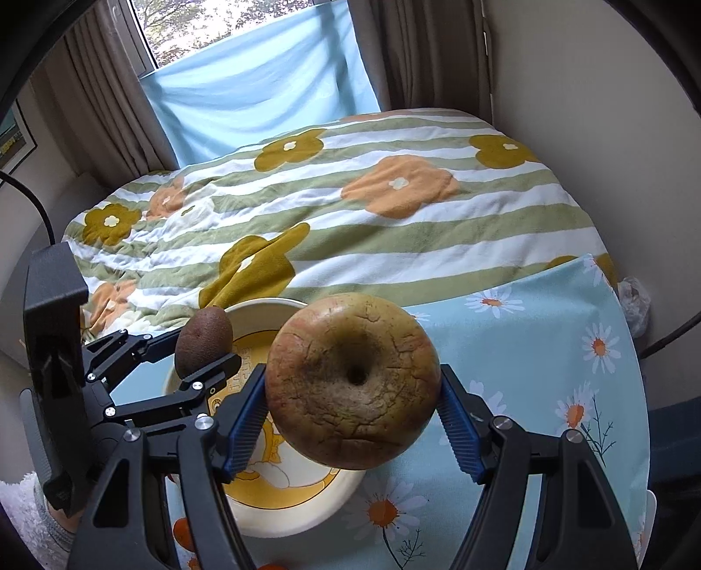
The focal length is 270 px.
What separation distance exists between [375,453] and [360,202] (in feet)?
1.942

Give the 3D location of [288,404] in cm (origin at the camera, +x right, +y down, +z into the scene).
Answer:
(-2.1, 3.6, 8.4)

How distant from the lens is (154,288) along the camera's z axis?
2.117ft

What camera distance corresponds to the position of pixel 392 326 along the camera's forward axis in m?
0.096

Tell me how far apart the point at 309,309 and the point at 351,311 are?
0.056 ft

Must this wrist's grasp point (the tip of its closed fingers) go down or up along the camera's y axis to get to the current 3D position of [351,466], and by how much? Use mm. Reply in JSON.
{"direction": "down", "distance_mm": 24}

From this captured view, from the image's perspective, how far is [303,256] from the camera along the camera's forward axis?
53.3 centimetres

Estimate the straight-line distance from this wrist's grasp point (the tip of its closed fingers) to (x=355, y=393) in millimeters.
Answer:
42

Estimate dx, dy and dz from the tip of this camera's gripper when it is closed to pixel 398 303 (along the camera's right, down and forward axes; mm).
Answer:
(81, -30, 333)

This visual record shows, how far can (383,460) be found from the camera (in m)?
0.084

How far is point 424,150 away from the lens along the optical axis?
699 mm

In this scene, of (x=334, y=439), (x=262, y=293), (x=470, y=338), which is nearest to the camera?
(x=334, y=439)

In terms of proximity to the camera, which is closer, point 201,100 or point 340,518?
point 340,518

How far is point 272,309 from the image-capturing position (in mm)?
230

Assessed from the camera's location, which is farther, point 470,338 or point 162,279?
point 162,279

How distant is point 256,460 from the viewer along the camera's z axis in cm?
18.4

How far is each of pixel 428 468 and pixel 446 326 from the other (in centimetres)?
12.1

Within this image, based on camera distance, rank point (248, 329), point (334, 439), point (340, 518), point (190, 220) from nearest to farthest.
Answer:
point (334, 439) → point (340, 518) → point (248, 329) → point (190, 220)

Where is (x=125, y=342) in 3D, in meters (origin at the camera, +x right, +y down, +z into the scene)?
(-0.178, 0.034, 0.155)

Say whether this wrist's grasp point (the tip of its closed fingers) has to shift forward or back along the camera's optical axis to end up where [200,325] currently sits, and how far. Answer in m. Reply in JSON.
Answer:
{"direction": "forward", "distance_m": 0.049}

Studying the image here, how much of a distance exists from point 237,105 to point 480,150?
1154 mm

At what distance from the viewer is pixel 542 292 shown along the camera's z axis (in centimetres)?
22.9

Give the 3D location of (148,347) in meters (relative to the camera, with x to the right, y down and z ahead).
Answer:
(-0.156, 0.037, 0.161)

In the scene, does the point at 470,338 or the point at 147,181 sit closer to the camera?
the point at 470,338

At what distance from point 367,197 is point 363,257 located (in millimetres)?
182

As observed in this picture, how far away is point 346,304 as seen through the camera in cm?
10.0

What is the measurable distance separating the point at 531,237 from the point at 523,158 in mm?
344
